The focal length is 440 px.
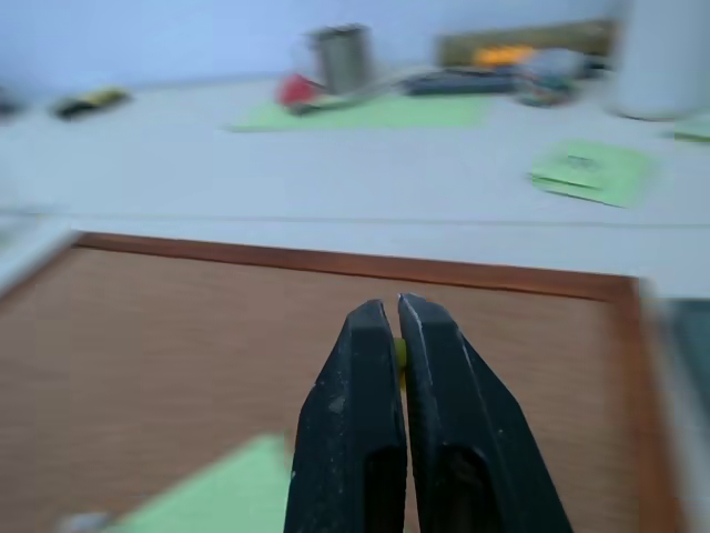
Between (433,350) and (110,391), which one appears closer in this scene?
(433,350)

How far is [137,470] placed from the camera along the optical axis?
18.2cm

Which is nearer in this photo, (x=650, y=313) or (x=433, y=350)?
(x=433, y=350)

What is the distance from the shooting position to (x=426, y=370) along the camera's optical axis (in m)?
0.070

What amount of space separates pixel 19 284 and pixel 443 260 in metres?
0.300

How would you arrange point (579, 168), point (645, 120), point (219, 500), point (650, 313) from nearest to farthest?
point (219, 500) → point (650, 313) → point (579, 168) → point (645, 120)

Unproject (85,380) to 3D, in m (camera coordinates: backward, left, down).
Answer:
(-0.228, 0.140, 0.059)

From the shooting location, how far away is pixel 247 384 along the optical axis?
0.683 ft

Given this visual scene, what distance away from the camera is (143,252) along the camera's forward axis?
0.321 meters

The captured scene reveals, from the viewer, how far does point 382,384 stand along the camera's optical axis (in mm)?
67

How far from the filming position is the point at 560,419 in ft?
0.554

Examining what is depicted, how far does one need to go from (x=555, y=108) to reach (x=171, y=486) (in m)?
0.454

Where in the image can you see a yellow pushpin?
(399, 353)

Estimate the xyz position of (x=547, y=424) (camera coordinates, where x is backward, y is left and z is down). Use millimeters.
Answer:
(-168, -76, 60)

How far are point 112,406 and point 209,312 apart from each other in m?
0.069

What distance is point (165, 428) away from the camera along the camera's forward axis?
196 millimetres

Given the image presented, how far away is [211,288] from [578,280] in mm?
211

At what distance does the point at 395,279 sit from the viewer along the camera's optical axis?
25.1 cm
